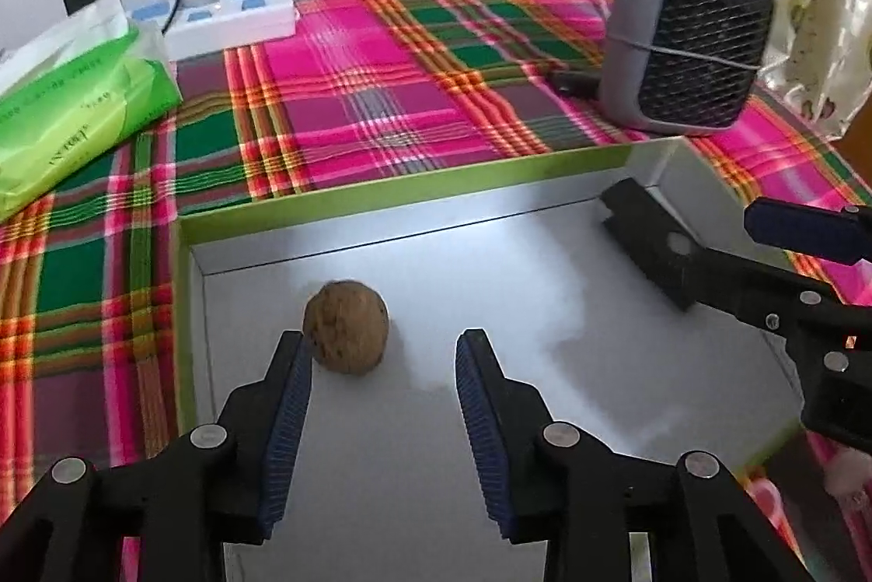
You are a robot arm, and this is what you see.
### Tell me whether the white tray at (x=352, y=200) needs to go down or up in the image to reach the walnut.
down

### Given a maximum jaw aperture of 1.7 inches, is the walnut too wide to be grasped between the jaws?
No

